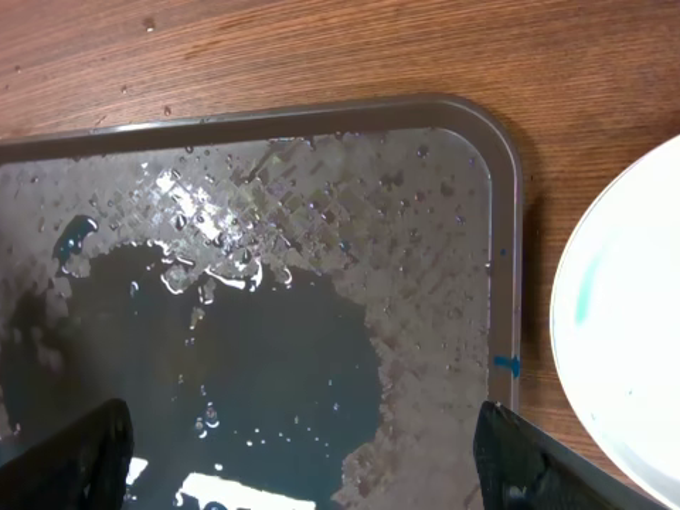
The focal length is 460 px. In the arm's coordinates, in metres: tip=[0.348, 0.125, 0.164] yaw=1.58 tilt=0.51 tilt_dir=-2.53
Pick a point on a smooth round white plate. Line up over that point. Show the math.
Smooth round white plate: at (655, 306)
Where the gripper would land: (397, 313)
Gap right in the picture ~ 0.120 m
Gap up in the picture ~ 0.010 m
Picture right, in the arm's axes = (cos(yaw), sin(yaw)) = (cos(1.58), sin(1.58)) = (-0.009, 1.000)
Picture up, in the arm's axes = (-sin(yaw), cos(yaw)) = (-1.000, -0.009)
Move = gap right * picture right + gap up * picture up = 0.120 * (-0.009, 1.000) + 0.010 * (-1.000, -0.009) = (-0.011, 0.120) m
Target = tip + move = (0.348, 0.125) + (-0.011, 0.120) = (0.337, 0.245) m
Length of the move = sqrt((-0.011)**2 + 0.120**2) = 0.121 m
Lined up before the move (within 0.02 m)? 0.121 >= 0.02, so no
